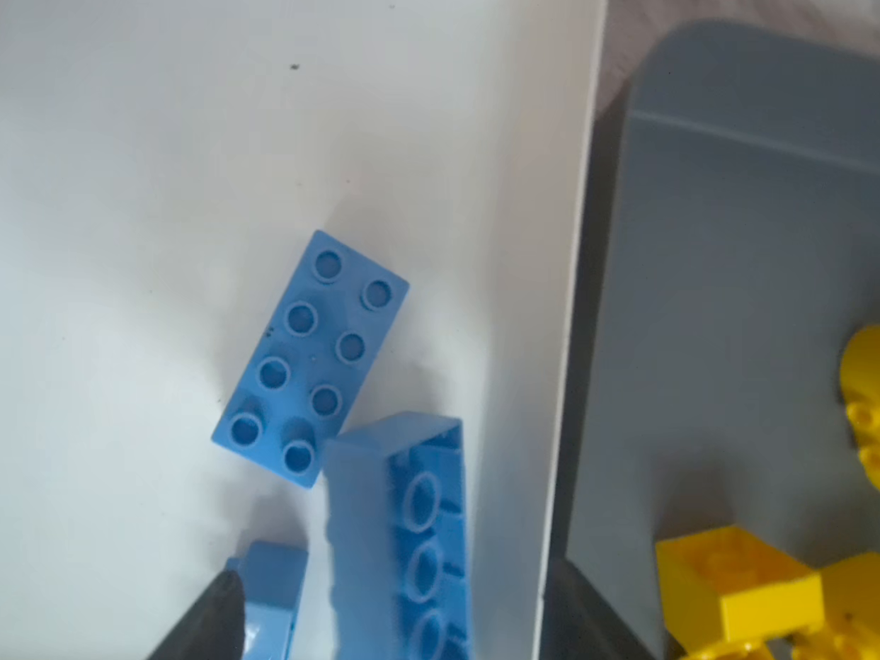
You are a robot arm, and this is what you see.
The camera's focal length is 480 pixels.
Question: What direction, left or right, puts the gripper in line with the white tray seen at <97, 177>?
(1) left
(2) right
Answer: 1

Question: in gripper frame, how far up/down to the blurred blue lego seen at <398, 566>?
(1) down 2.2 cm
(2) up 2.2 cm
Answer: 1

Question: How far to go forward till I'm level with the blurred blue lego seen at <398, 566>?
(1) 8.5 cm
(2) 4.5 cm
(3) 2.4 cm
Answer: 3

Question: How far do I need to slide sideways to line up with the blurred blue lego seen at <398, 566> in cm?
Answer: Right 0.2 cm

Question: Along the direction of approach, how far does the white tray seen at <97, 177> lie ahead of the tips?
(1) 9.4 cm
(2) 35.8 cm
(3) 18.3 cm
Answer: 1

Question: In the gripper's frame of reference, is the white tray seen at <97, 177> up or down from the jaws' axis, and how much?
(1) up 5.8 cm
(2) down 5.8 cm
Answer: 1

